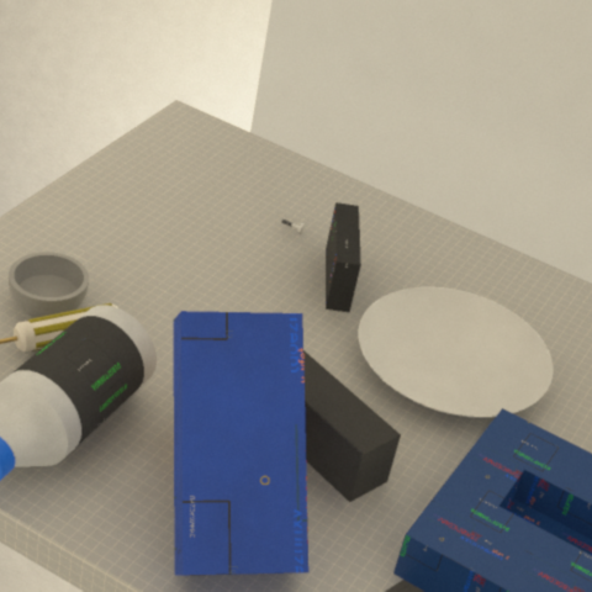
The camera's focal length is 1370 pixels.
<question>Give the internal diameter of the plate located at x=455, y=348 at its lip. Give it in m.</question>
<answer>roughly 0.15 m</answer>
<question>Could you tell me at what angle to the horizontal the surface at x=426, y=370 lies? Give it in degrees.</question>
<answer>roughly 0 degrees</answer>
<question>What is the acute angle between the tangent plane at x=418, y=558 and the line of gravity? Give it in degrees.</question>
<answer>roughly 0 degrees</answer>
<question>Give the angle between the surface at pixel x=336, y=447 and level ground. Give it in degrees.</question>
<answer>roughly 90 degrees</answer>
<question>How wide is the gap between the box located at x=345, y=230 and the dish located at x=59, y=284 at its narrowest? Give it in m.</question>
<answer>roughly 0.18 m</answer>
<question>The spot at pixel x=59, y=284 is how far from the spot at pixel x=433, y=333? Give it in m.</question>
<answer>roughly 0.29 m</answer>
